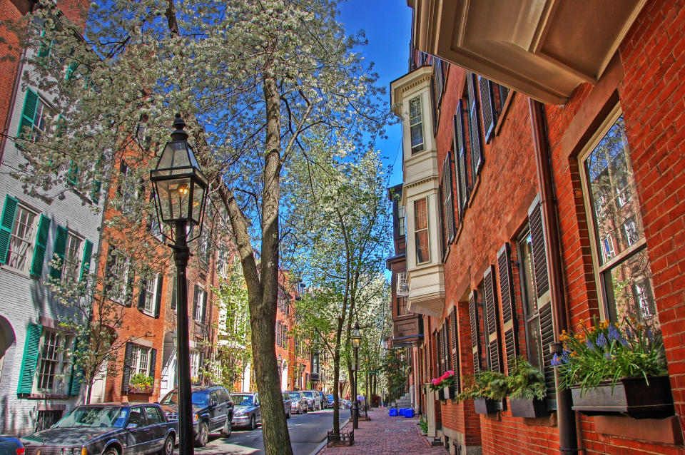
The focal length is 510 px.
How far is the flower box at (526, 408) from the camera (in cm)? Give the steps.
Edges: (510, 408), (547, 408)
Real size: about 34.7 cm
Size in the image = 547 - 510 = 37 px
Distance = focal length * real size / size in the image = 510 * 34.7 / 37 = 478.3 cm
